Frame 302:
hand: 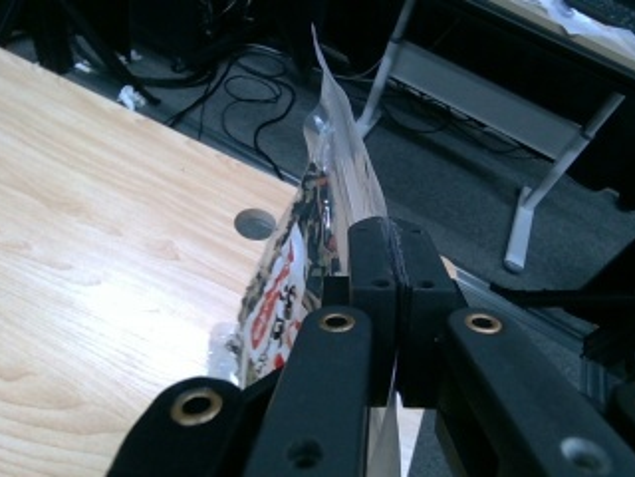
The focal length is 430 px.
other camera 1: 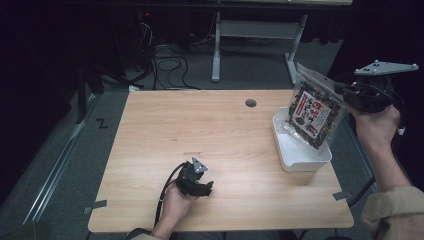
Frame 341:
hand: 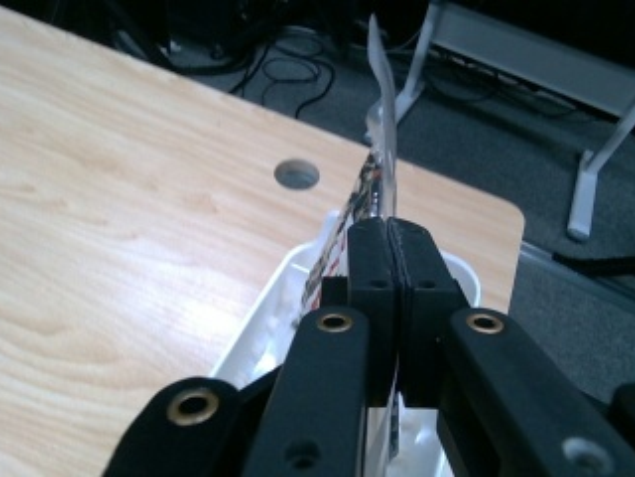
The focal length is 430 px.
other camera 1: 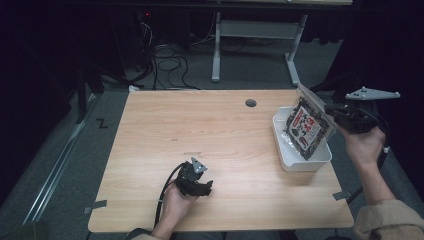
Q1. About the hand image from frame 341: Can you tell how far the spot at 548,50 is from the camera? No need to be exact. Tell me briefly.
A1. Maybe 4 feet.

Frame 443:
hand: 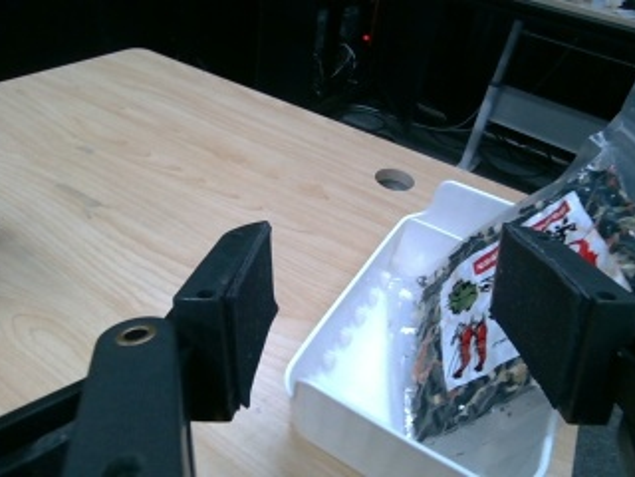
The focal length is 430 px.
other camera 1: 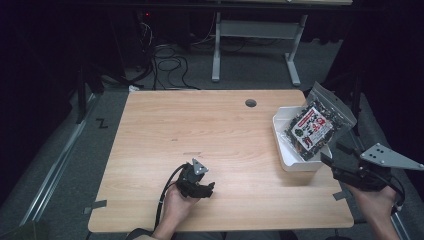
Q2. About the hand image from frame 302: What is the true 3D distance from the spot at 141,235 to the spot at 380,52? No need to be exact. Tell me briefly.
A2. My estimate is 5 feet.

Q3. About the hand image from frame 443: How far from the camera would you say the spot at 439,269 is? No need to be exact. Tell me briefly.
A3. Approximately 1 foot.

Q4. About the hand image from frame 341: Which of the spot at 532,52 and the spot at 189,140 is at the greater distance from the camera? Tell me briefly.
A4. Farther: the spot at 532,52

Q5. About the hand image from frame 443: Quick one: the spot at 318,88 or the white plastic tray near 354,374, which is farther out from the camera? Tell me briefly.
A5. The spot at 318,88 is more distant.

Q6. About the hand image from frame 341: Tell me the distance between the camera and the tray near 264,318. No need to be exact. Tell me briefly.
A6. 1 foot.

